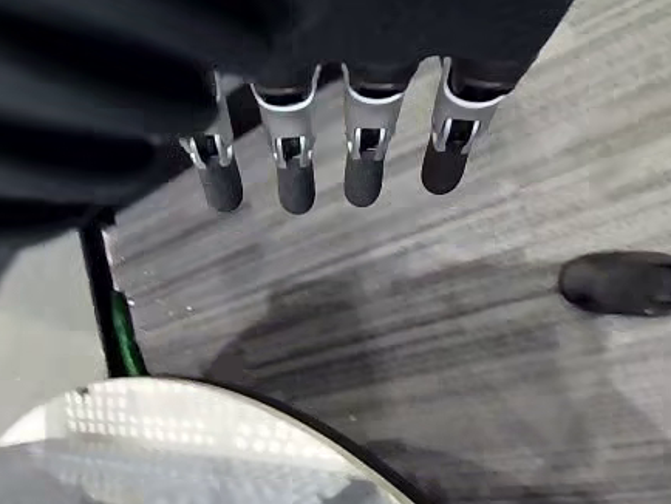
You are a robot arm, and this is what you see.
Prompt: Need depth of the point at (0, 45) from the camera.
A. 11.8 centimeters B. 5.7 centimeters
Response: B. 5.7 centimeters

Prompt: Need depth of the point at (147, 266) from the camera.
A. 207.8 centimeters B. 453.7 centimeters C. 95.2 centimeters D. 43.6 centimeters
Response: C. 95.2 centimeters

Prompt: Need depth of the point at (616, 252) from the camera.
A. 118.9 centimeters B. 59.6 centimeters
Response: B. 59.6 centimeters

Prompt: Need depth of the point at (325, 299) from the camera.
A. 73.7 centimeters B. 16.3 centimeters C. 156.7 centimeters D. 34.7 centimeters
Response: A. 73.7 centimeters

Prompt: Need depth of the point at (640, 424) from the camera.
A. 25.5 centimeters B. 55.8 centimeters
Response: B. 55.8 centimeters

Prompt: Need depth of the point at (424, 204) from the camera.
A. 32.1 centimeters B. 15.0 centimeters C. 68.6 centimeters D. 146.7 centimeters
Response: C. 68.6 centimeters

